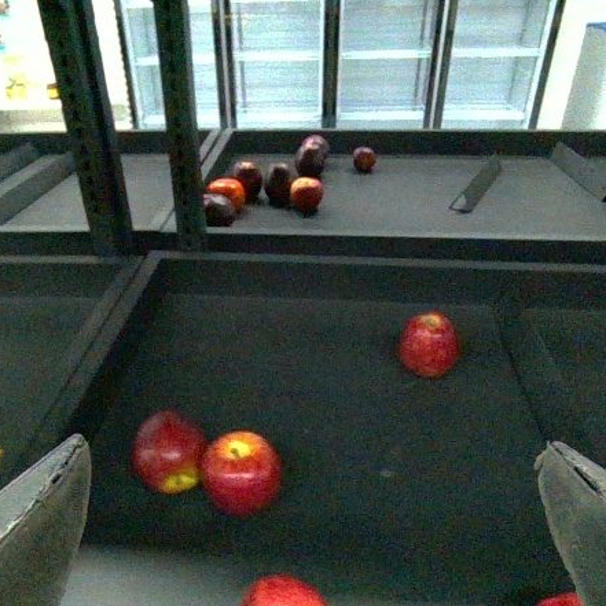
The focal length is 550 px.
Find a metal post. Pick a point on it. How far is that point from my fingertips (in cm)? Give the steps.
Where the fingertips would meet: at (312, 459), depth: about 10.0 cm
Metal post: at (79, 124), depth: about 82.7 cm
Ahead = object depth - fingertip depth = 82.7 - 10.0 = 72.7 cm
Right of the fingertips: about -29.8 cm
Down from the fingertips: about -34.5 cm
Total distance = sqrt(ahead^2 + right^2 + down^2) = sqrt(72.7^2 + (-29.8)^2 + (-34.5)^2) = 85.8 cm
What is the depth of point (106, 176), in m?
0.87
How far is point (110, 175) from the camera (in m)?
0.88
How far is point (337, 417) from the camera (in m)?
0.72
